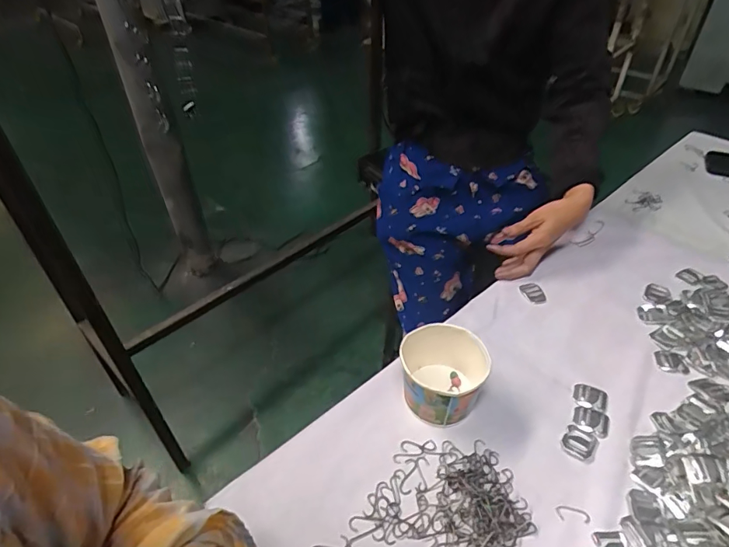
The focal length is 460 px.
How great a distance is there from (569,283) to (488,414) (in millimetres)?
267

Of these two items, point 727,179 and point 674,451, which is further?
point 727,179

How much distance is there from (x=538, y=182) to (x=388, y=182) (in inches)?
12.08

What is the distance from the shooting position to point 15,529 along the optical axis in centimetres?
22.1

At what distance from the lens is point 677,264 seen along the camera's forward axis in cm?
68.8

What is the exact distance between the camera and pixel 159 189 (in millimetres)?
1817

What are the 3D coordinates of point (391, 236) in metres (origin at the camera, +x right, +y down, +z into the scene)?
(0.057, -0.079, 0.977)

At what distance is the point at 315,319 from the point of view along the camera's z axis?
1.714m

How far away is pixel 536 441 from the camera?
1.604ft

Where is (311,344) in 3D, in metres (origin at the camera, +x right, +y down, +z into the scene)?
(-0.194, 0.258, 1.670)

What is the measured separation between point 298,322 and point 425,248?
0.884 metres

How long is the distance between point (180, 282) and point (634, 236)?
172.3 centimetres

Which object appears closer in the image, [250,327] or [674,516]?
[674,516]

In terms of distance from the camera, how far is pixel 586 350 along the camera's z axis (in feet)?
1.899

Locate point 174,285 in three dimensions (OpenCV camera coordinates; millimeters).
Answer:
(-806, 51, 1948)

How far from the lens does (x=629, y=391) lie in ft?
1.747

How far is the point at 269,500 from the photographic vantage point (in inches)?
17.72

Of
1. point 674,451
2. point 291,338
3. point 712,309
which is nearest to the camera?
point 674,451

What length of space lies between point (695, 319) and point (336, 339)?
1.184m

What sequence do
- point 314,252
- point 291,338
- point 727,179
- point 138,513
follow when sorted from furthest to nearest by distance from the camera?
point 314,252
point 291,338
point 727,179
point 138,513

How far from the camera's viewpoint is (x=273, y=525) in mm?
431

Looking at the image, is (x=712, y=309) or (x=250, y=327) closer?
(x=712, y=309)

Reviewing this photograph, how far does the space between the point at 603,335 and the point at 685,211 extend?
0.370 meters
